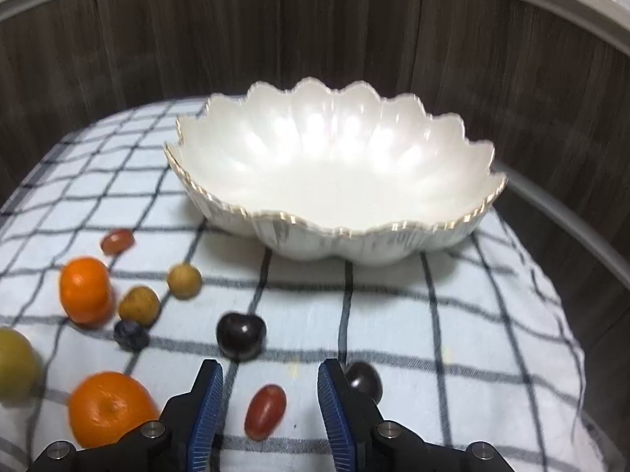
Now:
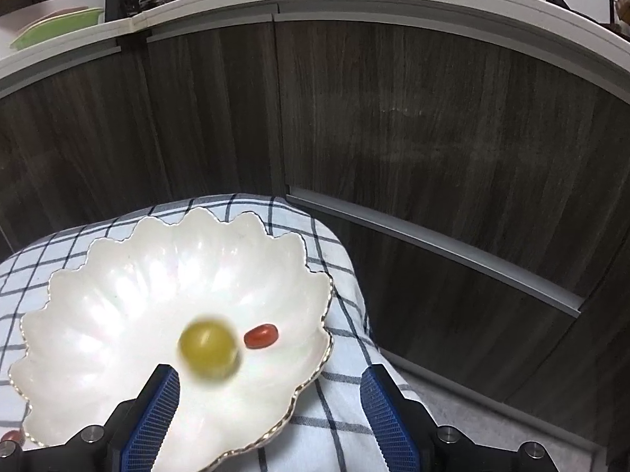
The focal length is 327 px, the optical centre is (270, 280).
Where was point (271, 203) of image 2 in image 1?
hidden
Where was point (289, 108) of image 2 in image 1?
[425, 47]
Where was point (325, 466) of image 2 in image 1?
[486, 297]
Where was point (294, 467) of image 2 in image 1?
[459, 291]
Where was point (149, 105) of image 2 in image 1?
[278, 23]
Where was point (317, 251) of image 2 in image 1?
hidden
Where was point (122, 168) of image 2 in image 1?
[242, 71]
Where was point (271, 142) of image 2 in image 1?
[401, 74]
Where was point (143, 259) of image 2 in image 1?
[303, 110]
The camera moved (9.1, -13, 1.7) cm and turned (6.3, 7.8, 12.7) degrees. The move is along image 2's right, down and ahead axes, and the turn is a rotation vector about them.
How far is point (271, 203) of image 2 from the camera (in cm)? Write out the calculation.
Same point in image 1: hidden, so can't triangulate
Estimated depth ≈ 45.8 cm
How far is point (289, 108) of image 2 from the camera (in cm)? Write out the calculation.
Same point in image 1: (425, 47)
Lens distortion: too large to triangulate
Estimated depth ≈ 48.5 cm
